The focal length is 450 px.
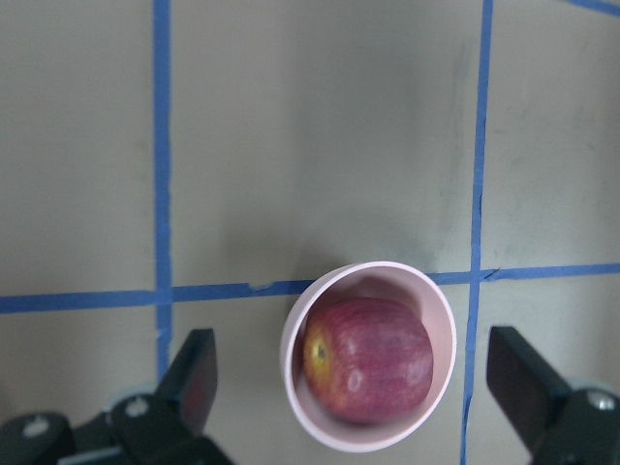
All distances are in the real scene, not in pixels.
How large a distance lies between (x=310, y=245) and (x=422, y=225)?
0.093m

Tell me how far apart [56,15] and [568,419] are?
0.290m

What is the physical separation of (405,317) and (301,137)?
0.135m

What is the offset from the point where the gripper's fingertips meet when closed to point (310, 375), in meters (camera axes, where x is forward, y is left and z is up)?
(0.116, 0.016, -0.049)

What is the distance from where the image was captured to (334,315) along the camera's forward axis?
27.8 centimetres

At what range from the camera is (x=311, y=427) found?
0.858 feet

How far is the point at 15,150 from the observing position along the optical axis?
242 mm

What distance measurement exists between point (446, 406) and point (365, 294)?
135 millimetres

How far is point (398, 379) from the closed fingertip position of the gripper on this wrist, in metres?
0.122

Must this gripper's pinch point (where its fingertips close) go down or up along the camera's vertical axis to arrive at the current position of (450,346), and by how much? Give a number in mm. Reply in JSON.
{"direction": "down", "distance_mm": 38}

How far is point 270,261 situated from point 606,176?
12.93 inches

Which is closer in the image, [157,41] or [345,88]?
[157,41]

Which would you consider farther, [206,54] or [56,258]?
[206,54]

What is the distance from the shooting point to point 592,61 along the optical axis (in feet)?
1.308

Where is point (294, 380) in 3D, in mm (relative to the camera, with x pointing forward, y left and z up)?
(281, 15, -93)

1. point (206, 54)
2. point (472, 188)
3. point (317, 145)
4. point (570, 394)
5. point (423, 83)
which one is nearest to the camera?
point (570, 394)

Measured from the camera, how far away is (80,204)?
0.256m

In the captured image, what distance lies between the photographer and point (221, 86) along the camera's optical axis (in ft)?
0.919

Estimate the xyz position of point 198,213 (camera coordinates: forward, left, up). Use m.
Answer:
(0.281, 0.074, 0.011)

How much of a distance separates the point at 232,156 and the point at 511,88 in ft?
0.776

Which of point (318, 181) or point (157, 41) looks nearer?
point (157, 41)

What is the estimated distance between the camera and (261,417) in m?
0.310

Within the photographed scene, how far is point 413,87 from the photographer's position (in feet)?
1.089

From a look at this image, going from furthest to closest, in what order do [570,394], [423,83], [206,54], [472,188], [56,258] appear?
[472,188] → [423,83] → [206,54] → [56,258] → [570,394]

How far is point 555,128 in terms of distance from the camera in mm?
389

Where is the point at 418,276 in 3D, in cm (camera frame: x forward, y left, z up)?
(28.7, -6.4, -2.9)

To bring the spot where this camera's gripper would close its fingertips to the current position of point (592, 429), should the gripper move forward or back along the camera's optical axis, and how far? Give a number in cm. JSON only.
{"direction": "back", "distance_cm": 7.0}
